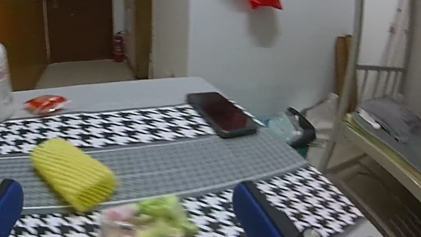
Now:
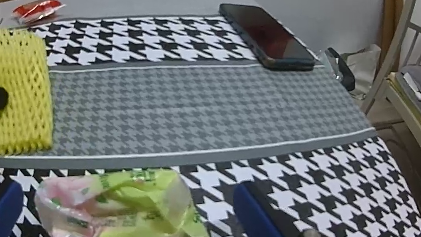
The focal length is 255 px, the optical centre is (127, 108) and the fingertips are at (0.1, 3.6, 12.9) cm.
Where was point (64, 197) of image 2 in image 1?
[117, 216]
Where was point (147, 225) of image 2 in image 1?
[165, 224]
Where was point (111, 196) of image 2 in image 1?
[143, 212]
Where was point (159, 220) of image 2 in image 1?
[171, 221]
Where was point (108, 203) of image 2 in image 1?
[141, 216]
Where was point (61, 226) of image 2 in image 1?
[113, 235]
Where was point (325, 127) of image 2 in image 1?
[266, 168]
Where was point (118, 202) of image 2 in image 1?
[146, 215]
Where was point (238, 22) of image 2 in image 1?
[200, 107]
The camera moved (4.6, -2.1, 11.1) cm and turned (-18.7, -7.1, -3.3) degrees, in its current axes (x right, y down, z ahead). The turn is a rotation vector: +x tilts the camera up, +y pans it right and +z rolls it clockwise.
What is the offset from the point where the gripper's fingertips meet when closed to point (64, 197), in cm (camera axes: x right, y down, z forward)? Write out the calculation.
Same point in image 1: (117, 216)
Lens distortion: small
Without the rotation = (117, 216) rotated by (18.7, 7.1, 3.3) degrees = (145, 127)
Parallax in x = 145 - 64 = 81 px
Pixels from centre = 145 - 127 = 18 px
Depth = (focal length · move right - pixels from centre · move ahead) / parallax = (255 · 4.6 - 18 · 11.1) / 81 = (1173 - 199.8) / 81 = 973.2 / 81 = 12.0 cm
Right of the camera ≈ -3.2 cm
Down from the camera ≈ 4.4 cm
Offset = (right, down, depth) - fingertips = (-3.2, 4.4, 12.0) - (0.1, 3.6, 12.9) = (-3.3, 0.8, -0.9) cm
Would closing now pinch that exact spot? maybe
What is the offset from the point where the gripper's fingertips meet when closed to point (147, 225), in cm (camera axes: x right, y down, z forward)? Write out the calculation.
Same point in image 1: (165, 224)
Lens distortion: too large to triangulate
Depth by eye ≈ 11.1 cm
Right of the camera ≈ 0.9 cm
Down from the camera ≈ 5.5 cm
Offset = (right, down, depth) - fingertips = (0.9, 5.5, 11.1) - (0.1, 3.6, 12.9) = (0.8, 1.9, -1.8) cm
Would closing now pinch that exact spot? maybe
